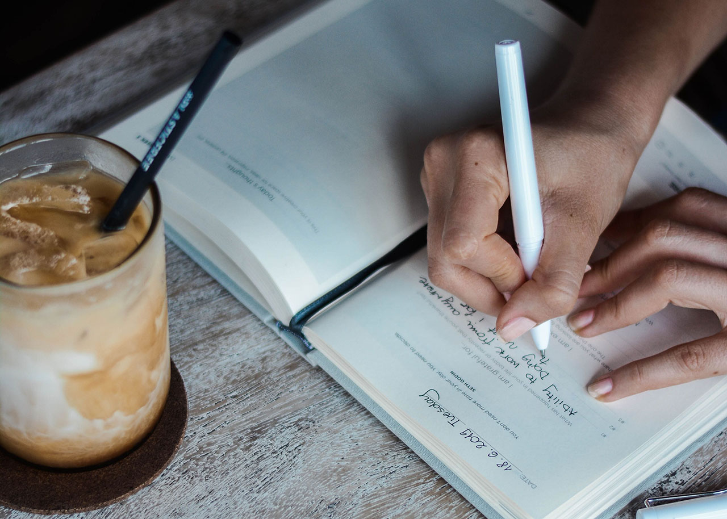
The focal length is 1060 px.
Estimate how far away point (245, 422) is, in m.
0.446
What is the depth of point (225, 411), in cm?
44.8
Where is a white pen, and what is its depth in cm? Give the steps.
Pixel: (521, 166)
Edge pixels: (506, 40), (543, 356)
Size in pixels = √((543 - 506)² + (356 - 40)²) = 318 px
Actual size ≈ 13.2 cm
Depth = focal length × actual size / size in pixels = 1060 × 13.2 / 318 = 44.0 cm
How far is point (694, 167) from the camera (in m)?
0.535
